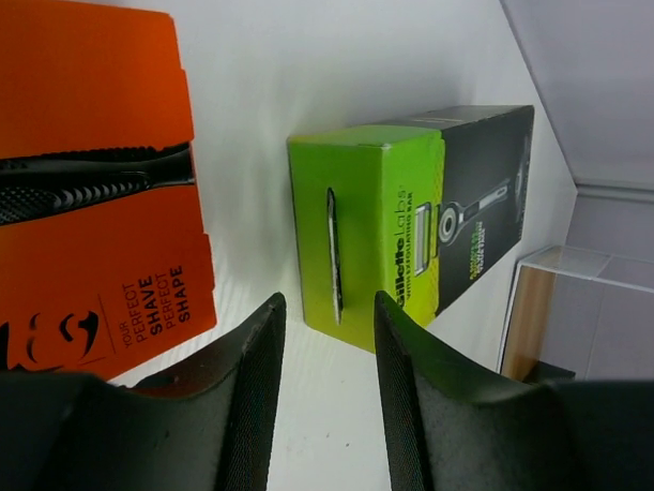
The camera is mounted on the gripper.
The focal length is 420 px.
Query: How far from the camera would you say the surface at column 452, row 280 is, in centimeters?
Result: About 23.1cm from the camera.
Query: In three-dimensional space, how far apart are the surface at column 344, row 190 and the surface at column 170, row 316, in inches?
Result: approx 3.3in
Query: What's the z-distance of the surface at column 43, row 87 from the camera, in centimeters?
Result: The camera is 10.1cm from the surface at column 43, row 87.
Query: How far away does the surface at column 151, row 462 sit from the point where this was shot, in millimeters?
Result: I'd say 49mm.
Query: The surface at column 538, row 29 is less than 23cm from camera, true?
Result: no
